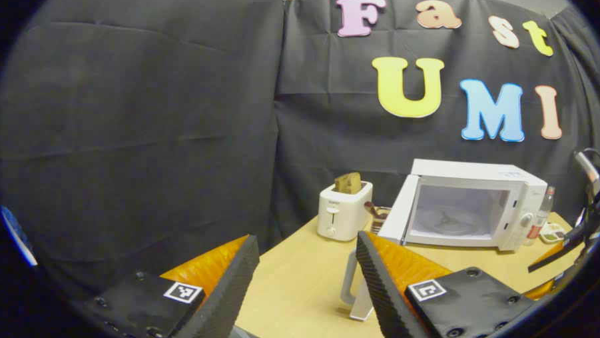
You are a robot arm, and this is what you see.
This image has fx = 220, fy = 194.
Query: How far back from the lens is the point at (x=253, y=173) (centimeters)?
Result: 100.7
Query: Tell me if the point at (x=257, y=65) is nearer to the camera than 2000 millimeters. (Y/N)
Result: Y
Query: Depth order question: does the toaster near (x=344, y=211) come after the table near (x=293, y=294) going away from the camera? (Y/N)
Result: Y
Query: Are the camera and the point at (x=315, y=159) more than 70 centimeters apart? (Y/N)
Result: Y
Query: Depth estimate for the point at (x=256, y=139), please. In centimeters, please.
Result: 99.6
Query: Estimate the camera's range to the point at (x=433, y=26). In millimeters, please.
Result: 723
